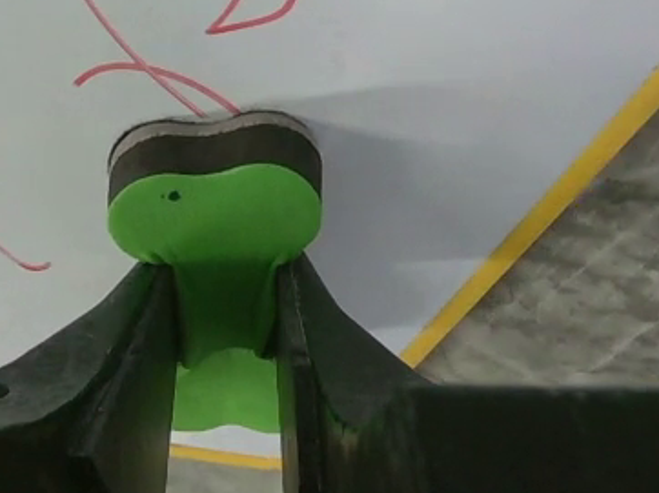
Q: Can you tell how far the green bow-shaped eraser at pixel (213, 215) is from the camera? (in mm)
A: Around 126 millimeters.
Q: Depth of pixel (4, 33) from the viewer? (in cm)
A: The depth is 11.7 centimeters.
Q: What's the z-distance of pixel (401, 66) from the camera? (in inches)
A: I'd say 5.2 inches.
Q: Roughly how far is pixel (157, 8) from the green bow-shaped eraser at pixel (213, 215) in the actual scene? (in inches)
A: approx 1.5 inches
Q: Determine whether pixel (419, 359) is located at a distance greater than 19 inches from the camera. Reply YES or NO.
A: NO
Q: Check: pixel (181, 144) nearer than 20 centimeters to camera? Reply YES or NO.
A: YES
